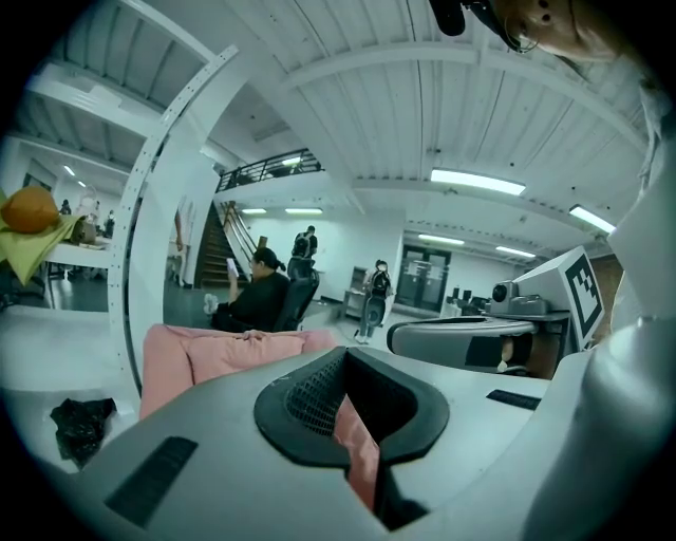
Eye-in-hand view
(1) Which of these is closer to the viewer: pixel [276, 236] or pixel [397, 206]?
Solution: Should be pixel [397, 206].
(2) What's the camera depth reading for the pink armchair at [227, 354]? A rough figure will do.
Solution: 0.4 m, roughly.
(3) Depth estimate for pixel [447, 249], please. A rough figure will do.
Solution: About 4.1 m from the camera.
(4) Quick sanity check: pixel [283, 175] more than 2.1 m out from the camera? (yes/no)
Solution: yes
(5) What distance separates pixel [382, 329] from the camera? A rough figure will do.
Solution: 3.4 m or so.
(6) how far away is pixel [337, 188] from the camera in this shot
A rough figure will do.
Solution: About 3.1 m.
